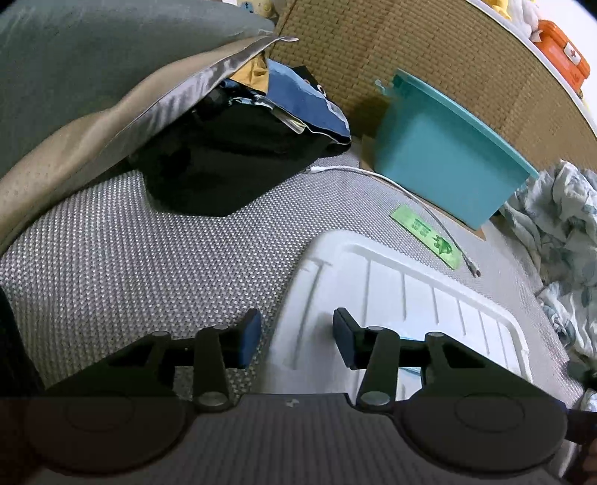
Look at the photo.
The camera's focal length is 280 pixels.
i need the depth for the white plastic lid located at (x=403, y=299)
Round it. 21 centimetres
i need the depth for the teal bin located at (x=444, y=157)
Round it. 33 centimetres
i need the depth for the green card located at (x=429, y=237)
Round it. 31 centimetres
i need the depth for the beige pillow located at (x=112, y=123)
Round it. 16 centimetres
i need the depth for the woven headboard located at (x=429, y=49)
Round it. 40 centimetres
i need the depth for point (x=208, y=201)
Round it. 20 centimetres
